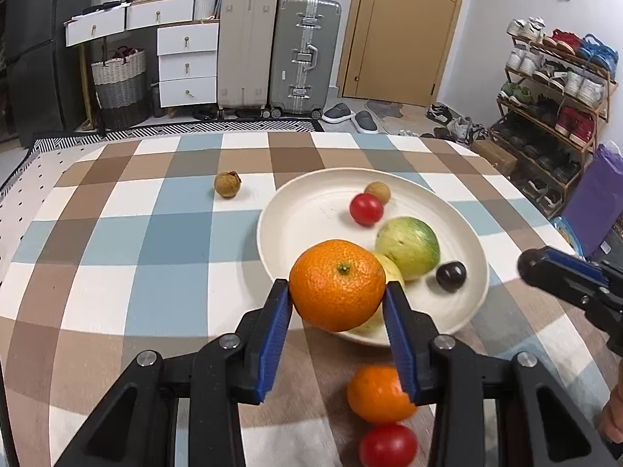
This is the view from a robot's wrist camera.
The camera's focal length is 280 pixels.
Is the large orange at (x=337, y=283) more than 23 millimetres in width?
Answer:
yes
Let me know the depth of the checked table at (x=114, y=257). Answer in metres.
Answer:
Its depth is about 0.188 metres.
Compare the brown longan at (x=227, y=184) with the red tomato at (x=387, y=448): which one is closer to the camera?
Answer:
I'd say the red tomato.
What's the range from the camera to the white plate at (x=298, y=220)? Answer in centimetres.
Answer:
About 25.7 centimetres.
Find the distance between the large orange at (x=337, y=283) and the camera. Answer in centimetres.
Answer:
Maybe 10.6 centimetres.
